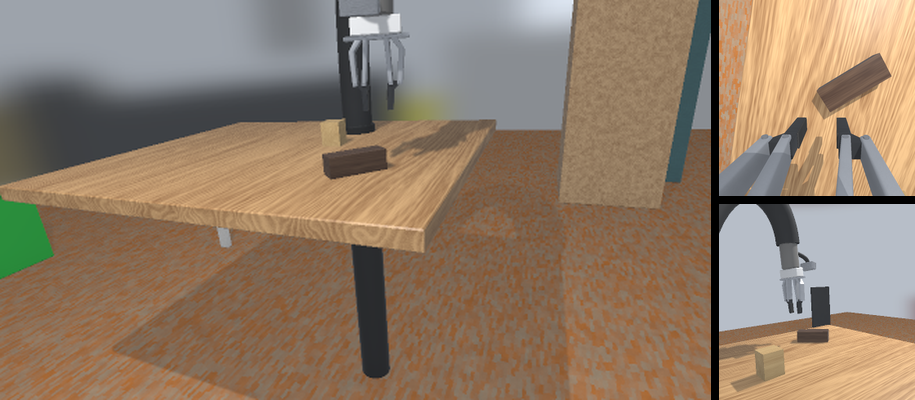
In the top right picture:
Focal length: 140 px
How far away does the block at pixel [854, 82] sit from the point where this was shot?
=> Estimated at 7.7 inches.
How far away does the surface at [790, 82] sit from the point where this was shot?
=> Estimated at 9.6 inches.
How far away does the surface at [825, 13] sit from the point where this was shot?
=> Estimated at 8.5 inches.
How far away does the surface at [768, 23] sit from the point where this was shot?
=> Estimated at 9.0 inches.
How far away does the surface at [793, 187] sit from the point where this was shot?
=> Estimated at 11.2 inches.
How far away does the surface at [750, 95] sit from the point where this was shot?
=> Estimated at 10.1 inches.
